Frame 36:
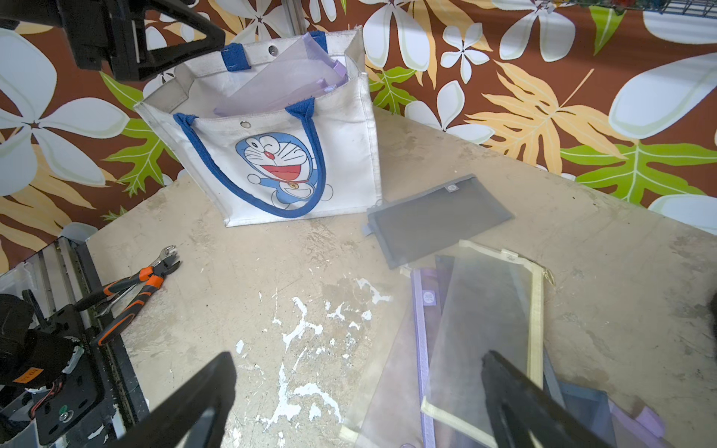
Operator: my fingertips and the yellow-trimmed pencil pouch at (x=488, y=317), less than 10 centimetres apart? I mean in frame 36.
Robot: No.
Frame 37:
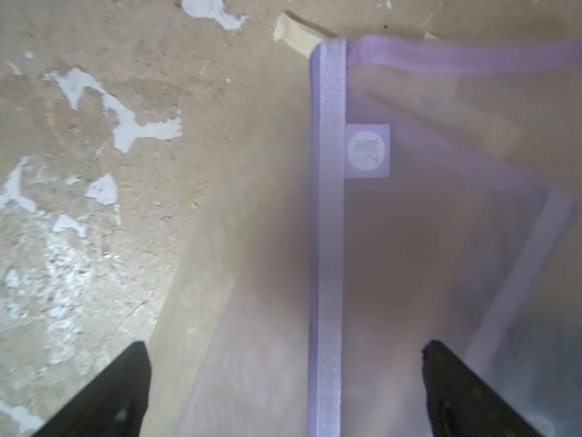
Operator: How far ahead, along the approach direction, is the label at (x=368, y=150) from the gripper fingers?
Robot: 7.5 centimetres.
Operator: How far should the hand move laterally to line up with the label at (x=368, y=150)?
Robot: Right 3.8 centimetres.
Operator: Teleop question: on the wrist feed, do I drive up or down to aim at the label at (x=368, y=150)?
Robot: Up.
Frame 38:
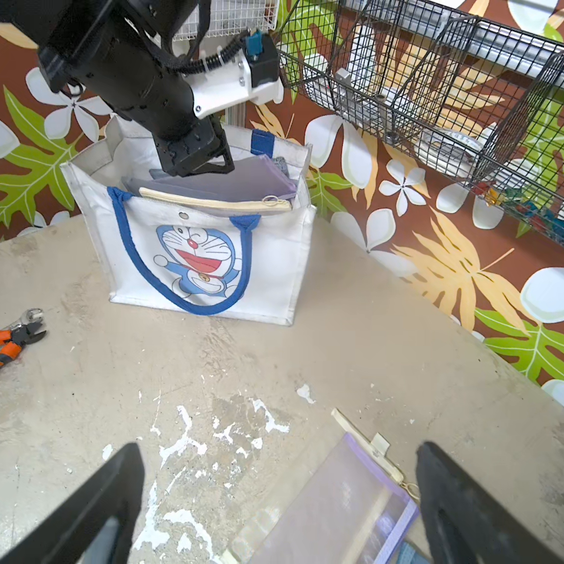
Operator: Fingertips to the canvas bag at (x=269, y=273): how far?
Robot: 38.5 centimetres.
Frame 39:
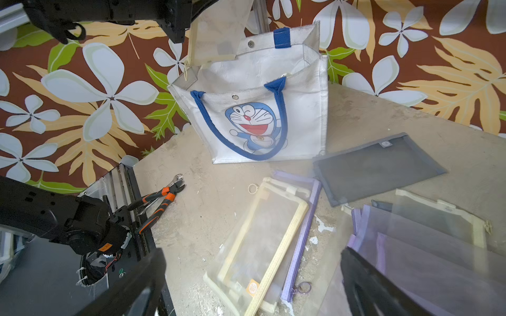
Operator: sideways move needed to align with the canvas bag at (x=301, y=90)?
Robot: Right 8.4 centimetres.
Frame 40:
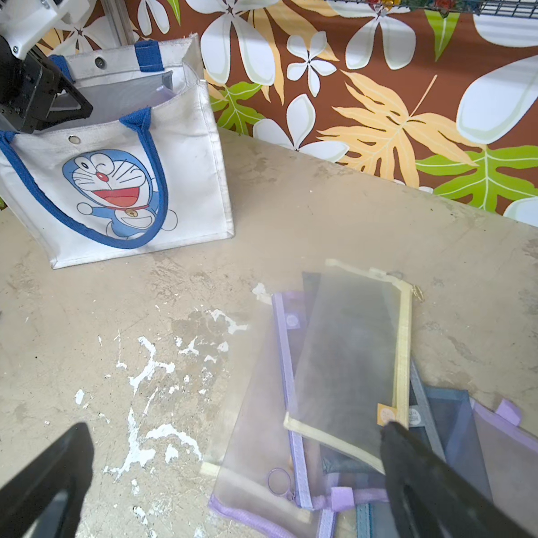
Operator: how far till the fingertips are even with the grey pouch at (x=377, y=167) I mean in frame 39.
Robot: 28.2 centimetres.
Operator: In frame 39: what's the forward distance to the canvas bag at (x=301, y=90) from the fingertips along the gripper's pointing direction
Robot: 26.8 centimetres.
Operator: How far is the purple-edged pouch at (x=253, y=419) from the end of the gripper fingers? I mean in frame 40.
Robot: 27.3 centimetres.
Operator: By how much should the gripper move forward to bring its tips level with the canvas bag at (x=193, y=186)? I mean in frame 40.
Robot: 38.3 centimetres.
